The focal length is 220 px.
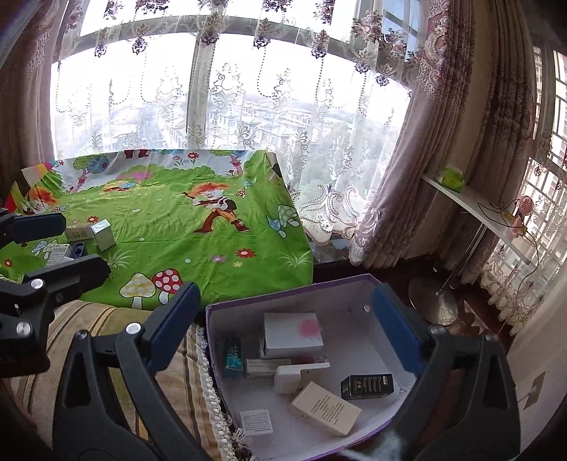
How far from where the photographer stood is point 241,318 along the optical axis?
310 millimetres

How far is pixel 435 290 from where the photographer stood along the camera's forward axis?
118.4 centimetres

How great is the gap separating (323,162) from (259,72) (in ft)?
1.62

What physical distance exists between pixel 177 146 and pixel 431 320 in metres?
1.59

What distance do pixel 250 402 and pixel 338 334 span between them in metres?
0.22

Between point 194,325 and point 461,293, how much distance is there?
6.006 feet

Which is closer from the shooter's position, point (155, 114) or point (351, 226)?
point (155, 114)

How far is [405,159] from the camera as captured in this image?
85.6cm

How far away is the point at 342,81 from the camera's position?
77.8 cm

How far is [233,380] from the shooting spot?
0.26m

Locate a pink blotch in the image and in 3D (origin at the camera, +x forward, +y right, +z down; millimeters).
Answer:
(309,327), at (314, 35, 170)

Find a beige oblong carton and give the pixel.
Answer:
(324, 408)

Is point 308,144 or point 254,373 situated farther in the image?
point 308,144

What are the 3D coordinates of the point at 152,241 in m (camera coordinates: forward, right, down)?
(0.369, -0.263, 0.041)

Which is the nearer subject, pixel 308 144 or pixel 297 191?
pixel 308 144

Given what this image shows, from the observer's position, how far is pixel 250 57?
24.45 inches

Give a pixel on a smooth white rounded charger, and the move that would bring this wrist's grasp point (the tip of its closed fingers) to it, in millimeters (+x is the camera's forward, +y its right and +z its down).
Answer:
(287, 379), offset (127, 0, 196)

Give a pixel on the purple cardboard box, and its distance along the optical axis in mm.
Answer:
(284,294), 325 mm

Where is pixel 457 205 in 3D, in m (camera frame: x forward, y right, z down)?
(1.220, 1.235, -0.110)

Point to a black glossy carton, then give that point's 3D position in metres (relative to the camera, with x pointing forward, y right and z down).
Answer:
(367, 387), at (0.259, 0.130, 0.270)

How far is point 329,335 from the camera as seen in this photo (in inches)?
14.89

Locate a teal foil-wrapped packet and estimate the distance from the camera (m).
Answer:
(232, 356), 0.286 m

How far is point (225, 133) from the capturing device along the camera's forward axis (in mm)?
768
